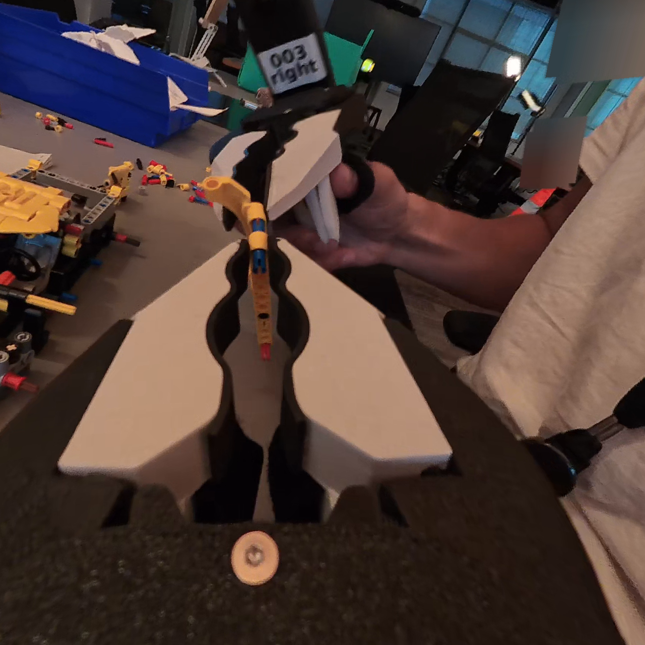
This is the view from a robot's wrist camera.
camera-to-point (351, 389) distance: 8.1 cm
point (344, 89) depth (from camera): 23.3 cm
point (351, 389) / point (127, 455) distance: 4.2 cm
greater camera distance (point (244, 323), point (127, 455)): point (244, 323)
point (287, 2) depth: 21.1 cm
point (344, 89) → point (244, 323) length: 17.4 cm
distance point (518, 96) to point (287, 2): 520.4 cm
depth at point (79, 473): 6.1 cm
